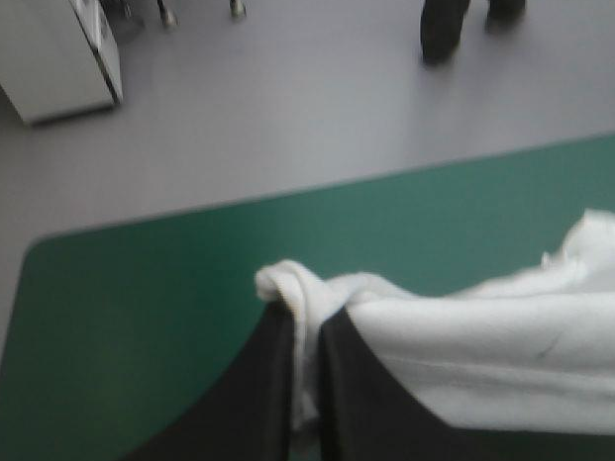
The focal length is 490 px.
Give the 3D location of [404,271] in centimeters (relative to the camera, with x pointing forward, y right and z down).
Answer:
(63.2, 12.4, 5.2)

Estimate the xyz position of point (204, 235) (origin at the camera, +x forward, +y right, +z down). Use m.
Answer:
(0.689, -0.145, 0.008)

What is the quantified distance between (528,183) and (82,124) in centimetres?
184.1

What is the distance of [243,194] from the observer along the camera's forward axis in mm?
1707

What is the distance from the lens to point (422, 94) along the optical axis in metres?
1.942

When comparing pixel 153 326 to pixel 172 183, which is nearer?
pixel 153 326

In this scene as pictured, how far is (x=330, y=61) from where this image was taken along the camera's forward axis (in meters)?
2.127

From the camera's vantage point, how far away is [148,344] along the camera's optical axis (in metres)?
0.596

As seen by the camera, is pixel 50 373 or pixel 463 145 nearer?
pixel 50 373

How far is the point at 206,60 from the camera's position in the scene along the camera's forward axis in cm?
221.0

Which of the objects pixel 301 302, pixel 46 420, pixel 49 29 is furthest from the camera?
pixel 49 29

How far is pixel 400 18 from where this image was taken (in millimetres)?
2307

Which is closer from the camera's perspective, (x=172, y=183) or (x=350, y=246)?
(x=350, y=246)

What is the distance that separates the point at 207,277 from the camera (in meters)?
0.647

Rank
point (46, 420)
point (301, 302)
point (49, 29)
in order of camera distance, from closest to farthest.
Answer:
1. point (301, 302)
2. point (46, 420)
3. point (49, 29)

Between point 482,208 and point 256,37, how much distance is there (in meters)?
1.898

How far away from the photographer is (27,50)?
1784 millimetres

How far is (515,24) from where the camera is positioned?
2.186 metres

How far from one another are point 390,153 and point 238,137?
591 mm

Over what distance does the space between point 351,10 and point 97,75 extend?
4.043 feet

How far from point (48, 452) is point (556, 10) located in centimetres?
252.9

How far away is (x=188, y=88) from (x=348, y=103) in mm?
701

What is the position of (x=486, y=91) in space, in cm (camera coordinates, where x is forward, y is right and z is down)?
(192.0, 70.5, -54.9)
